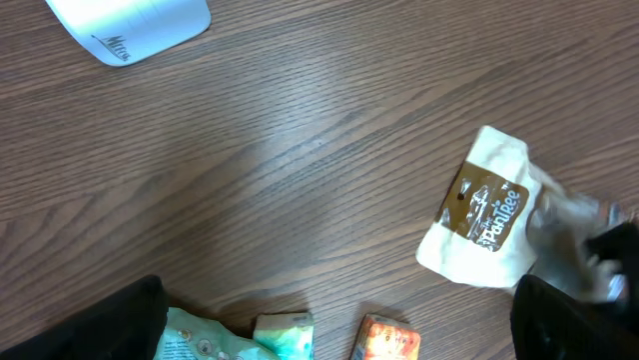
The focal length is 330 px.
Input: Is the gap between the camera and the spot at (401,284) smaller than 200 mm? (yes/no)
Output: no
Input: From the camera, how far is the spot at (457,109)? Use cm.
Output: 32.0 cm
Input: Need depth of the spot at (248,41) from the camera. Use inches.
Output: 10.9 in
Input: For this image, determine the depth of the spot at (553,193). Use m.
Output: 0.348 m
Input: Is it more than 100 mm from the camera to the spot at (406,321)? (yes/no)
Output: yes
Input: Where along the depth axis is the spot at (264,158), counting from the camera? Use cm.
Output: 28.8 cm
